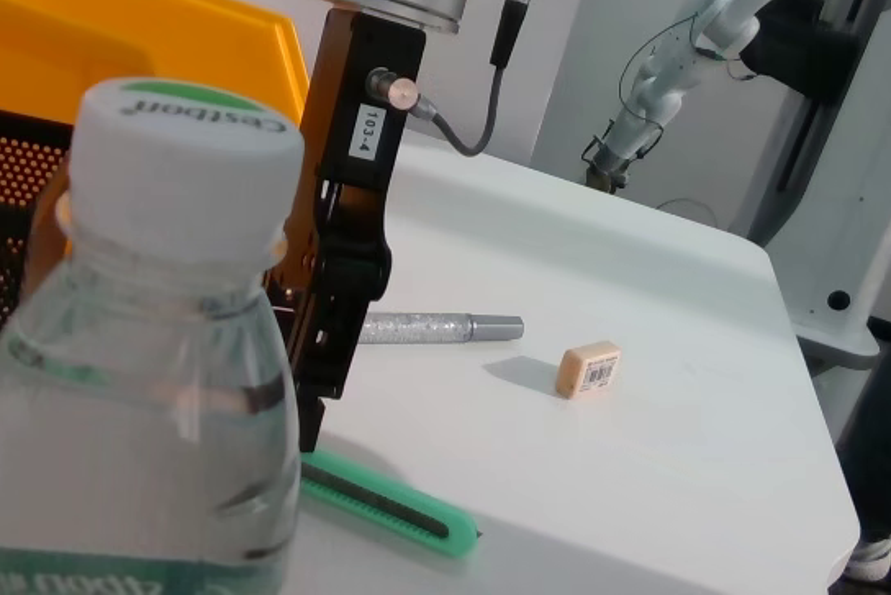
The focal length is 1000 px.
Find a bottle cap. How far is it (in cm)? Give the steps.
Location: (184, 169)
Edges: (70, 150), (293, 194)
Apparent size = sqrt((293 - 70)^2 + (194 - 150)^2) = 227 px
Physical size: about 3.1 cm
Depth = focal length * physical size / apparent size = 1000 * 3.1 / 227 = 13.7 cm
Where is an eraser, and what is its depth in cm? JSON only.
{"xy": [587, 369], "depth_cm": 46.9}
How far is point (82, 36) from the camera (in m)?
0.390
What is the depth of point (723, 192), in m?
2.231
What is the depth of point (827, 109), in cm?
197.7
